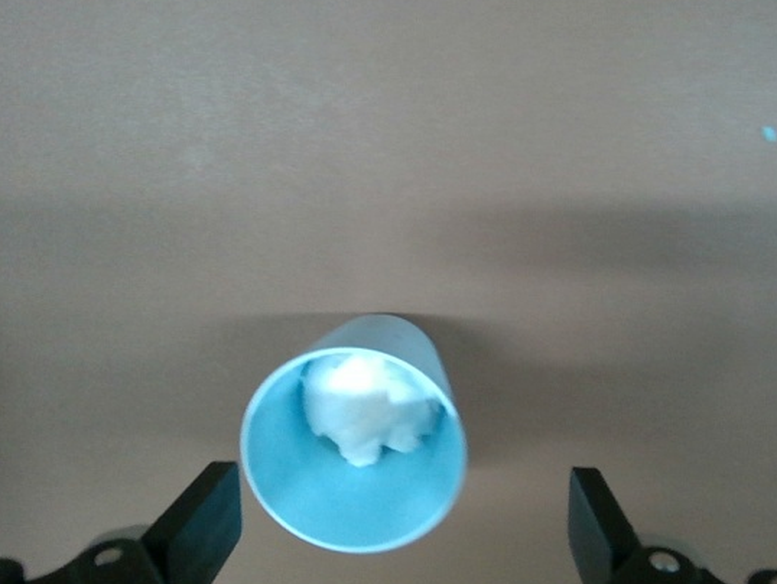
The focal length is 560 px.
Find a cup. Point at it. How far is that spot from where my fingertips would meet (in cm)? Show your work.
Where the fingertips would meet: at (405, 497), depth ≈ 16.4 cm
Cup: at (341, 506), depth ≈ 21.7 cm
Ahead = object depth - fingertip depth = 21.7 - 16.4 = 5.3 cm
Right of the fingertips ≈ -2.8 cm
Down from the fingertips ≈ 2.4 cm
Straight-line distance = √(ahead² + right² + down²) = √(5.3² + (-2.8)² + 2.4²) = 6.5 cm
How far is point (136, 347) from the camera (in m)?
0.27
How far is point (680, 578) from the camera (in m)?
0.10
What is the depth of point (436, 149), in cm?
25.0
